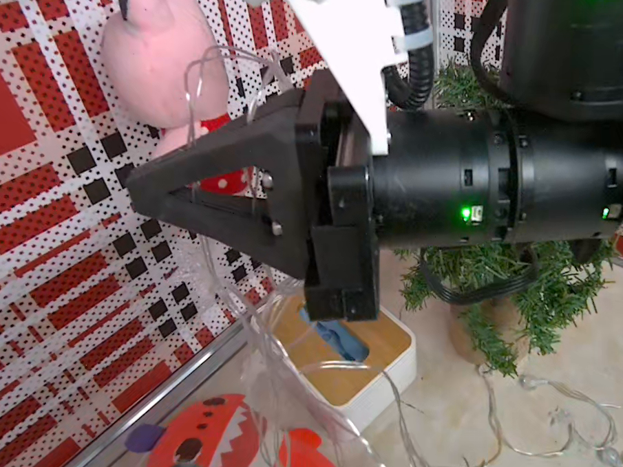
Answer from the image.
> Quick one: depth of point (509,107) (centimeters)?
17.8
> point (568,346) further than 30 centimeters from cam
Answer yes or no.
Yes.
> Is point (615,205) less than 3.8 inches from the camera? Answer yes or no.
No.
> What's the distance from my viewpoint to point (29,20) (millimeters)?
425
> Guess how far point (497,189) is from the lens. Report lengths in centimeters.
16.9
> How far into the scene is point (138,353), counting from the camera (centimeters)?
63.8
